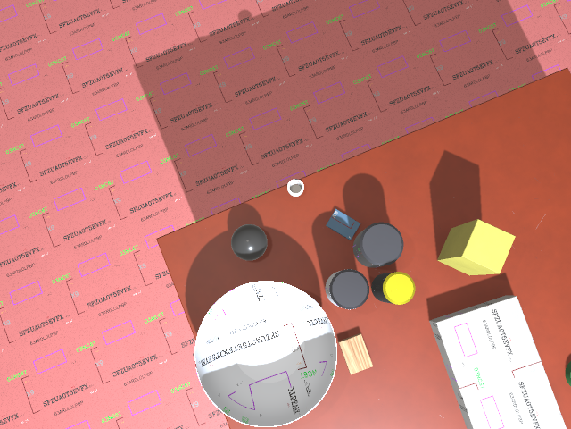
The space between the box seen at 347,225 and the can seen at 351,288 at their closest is 5.8 centimetres.
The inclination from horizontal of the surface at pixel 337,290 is 0°.
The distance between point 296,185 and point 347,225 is 12.4 centimetres.
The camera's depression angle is 82°.
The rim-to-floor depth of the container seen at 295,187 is 2.2 centimetres.
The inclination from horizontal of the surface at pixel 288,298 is 53°.
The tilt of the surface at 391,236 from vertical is 90°.
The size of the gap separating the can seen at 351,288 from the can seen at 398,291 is 2.0 centimetres.
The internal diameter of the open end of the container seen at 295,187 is 2.4 centimetres.
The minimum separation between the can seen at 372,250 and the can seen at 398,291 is 1.4 centimetres.
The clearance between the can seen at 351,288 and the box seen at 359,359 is 5.4 centimetres.
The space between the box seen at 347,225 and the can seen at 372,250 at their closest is 0.6 centimetres.
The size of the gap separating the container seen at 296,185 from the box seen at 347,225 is 7.0 centimetres.
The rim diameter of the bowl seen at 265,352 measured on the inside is 23.2 centimetres.
